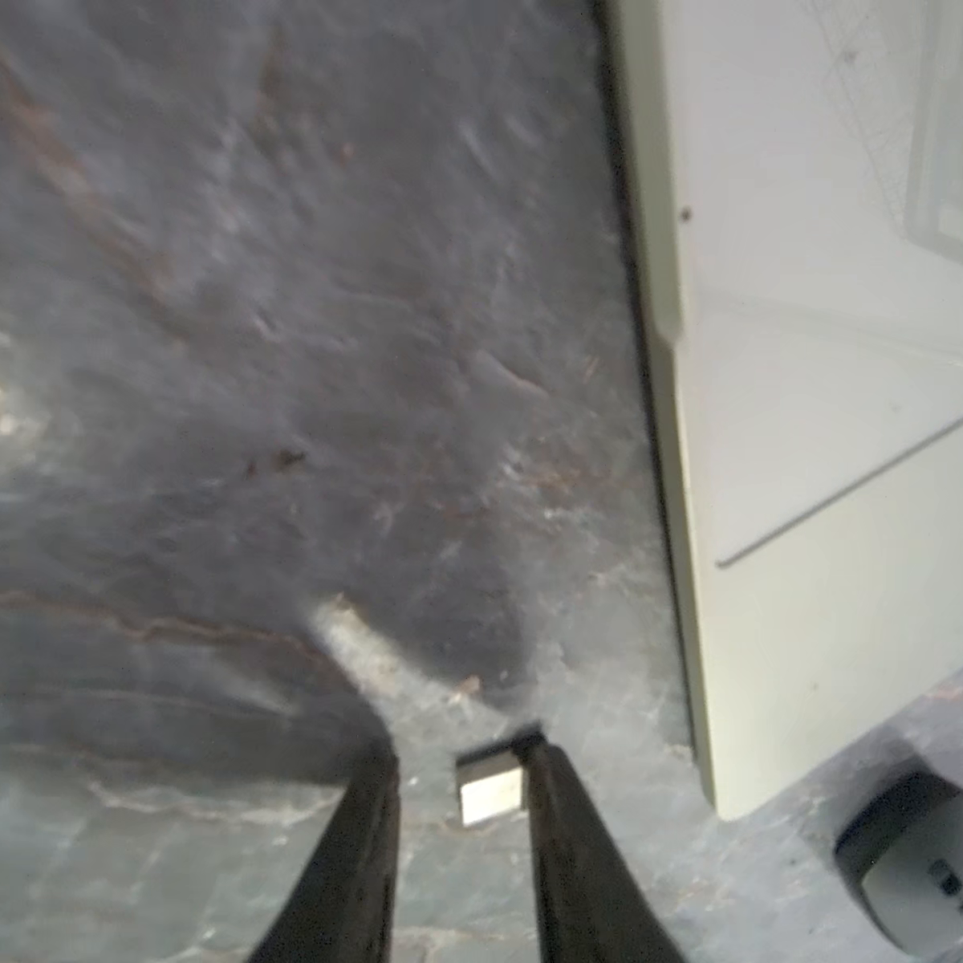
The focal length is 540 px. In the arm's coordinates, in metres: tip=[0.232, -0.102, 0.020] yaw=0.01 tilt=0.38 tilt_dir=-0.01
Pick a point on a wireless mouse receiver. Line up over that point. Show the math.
Wireless mouse receiver: pixel (492, 792)
Going straight down, the gripper lands at: (439, 745)
Gap right in the picture ≈ 0.011 m
Gap up in the picture ≈ -0.016 m
Picture right, in the arm's axes = (cos(yaw), sin(yaw)) = (cos(0.01), sin(0.01)) = (1.000, 0.010)
Picture up, in the arm's axes = (-sin(yaw), cos(yaw)) = (-0.010, 1.000)
Move = gap right · picture right + gap up · picture up = 0.011 · (1.000, 0.010) + (-0.016) · (-0.010, 1.000) = (0.011, -0.016) m
New position = tip + move = (0.232, -0.102) + (0.011, -0.016) = (0.243, -0.118) m
Distance to move = √(0.011² + (-0.016)²) = 0.019 m
Lined up to begin with (within 0.02 m)? 0.019 < 0.02, so yes
